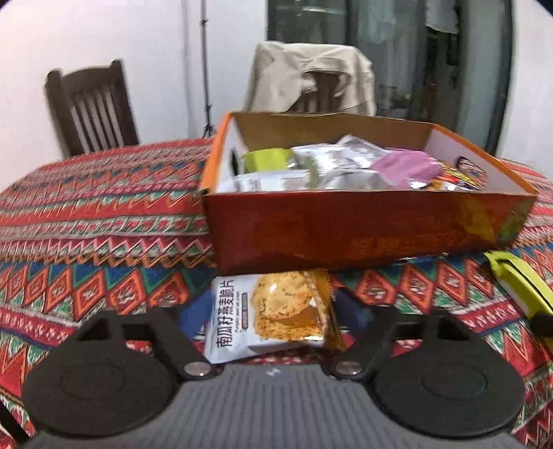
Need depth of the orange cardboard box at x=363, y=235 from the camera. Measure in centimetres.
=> From the lens, the orange cardboard box at x=363, y=235 is about 16 centimetres away.
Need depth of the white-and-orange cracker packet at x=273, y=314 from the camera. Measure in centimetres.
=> From the lens, the white-and-orange cracker packet at x=273, y=314 is about 14 centimetres away.
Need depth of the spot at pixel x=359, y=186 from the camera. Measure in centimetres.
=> From the lens, the spot at pixel x=359, y=186 is about 20 centimetres away.
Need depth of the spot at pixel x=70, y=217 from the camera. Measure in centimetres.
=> From the lens, the spot at pixel x=70, y=217 is about 24 centimetres away.
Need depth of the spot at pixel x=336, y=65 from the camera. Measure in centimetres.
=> From the lens, the spot at pixel x=336, y=65 is about 89 centimetres away.
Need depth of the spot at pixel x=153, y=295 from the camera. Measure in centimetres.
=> From the lens, the spot at pixel x=153, y=295 is about 16 centimetres away.
